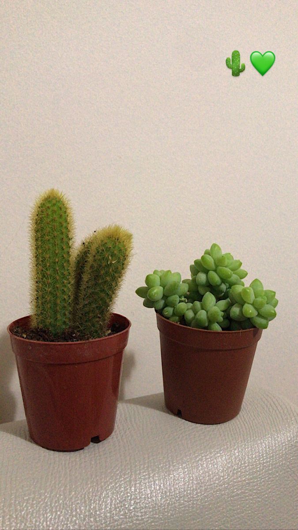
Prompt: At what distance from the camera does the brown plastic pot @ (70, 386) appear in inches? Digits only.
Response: 16.3

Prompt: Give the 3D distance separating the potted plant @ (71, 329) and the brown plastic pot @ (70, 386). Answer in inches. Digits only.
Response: 1.6

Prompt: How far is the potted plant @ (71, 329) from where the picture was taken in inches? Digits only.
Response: 17.1

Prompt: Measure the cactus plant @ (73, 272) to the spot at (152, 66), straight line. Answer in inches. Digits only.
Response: 8.2

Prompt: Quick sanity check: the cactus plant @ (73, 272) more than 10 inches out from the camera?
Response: yes

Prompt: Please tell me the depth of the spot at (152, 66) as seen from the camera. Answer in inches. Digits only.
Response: 21.1

